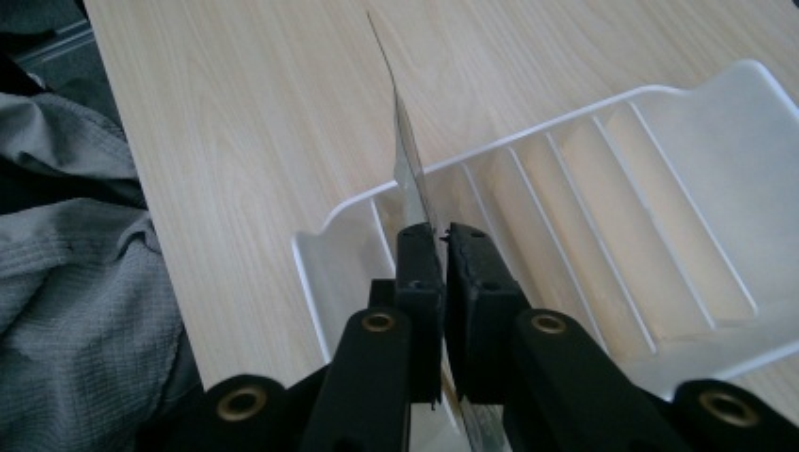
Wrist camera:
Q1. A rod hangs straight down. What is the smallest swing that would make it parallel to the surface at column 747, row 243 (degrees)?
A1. 6

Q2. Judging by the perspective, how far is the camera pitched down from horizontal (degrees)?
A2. 75

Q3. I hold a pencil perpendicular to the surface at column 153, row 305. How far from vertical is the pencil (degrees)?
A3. 32

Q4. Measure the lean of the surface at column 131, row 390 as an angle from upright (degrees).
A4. 31

